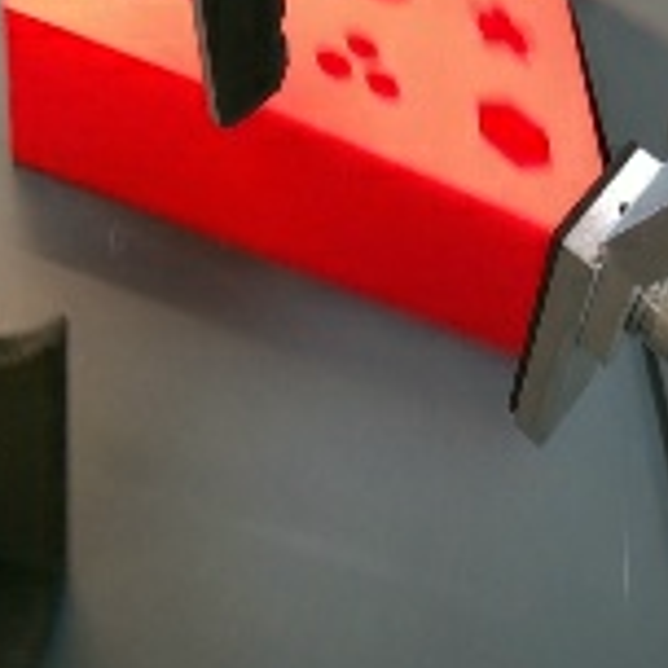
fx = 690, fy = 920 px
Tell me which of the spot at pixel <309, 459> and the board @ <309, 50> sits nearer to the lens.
the spot at pixel <309, 459>

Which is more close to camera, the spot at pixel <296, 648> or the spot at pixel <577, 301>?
the spot at pixel <577, 301>

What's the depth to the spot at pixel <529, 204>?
~25.6 centimeters

